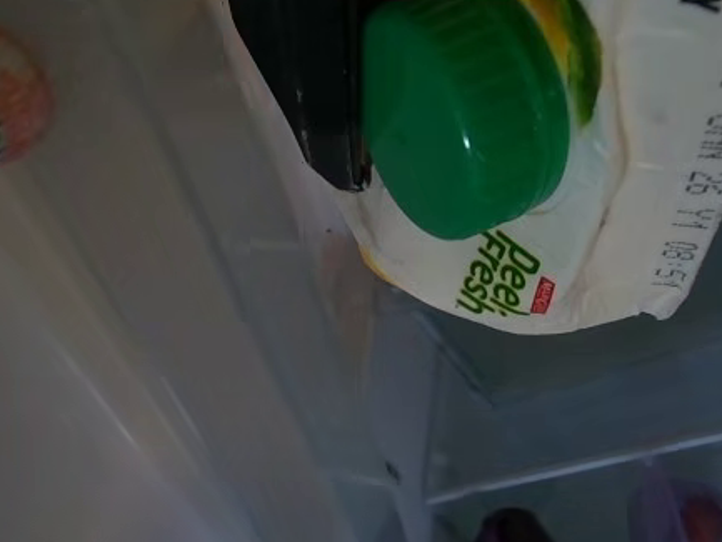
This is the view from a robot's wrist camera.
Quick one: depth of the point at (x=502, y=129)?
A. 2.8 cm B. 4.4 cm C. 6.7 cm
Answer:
C
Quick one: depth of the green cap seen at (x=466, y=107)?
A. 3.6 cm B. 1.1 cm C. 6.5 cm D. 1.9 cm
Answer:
C
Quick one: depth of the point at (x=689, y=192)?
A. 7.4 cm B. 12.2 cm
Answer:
A
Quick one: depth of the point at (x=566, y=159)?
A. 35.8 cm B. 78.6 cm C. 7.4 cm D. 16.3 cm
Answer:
C
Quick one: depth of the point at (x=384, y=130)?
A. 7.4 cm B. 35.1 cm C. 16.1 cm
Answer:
A
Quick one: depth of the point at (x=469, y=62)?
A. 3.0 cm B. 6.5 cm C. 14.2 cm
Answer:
B
